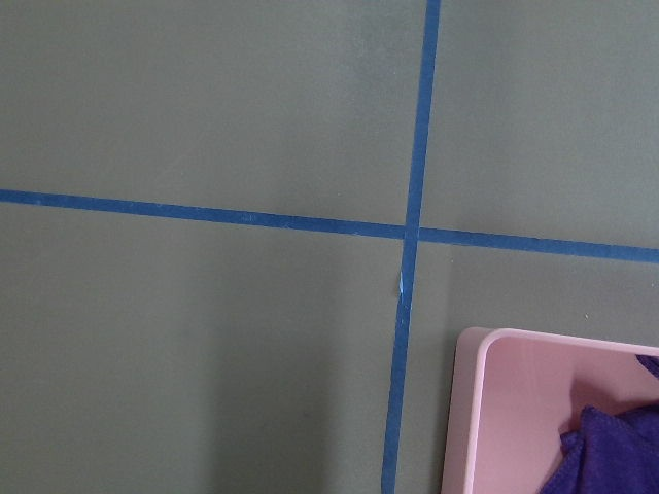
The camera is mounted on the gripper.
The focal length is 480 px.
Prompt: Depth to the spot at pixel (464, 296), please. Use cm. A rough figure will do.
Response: Looks like 34 cm.

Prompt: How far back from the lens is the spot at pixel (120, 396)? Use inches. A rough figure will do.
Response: 14 in, roughly.

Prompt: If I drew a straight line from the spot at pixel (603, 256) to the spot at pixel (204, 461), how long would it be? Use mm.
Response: I get 324 mm.

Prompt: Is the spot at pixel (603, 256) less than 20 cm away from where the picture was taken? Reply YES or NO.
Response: NO

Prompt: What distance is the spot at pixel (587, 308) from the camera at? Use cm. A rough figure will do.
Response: 34 cm or so.

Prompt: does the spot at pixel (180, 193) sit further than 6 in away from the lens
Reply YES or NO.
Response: YES

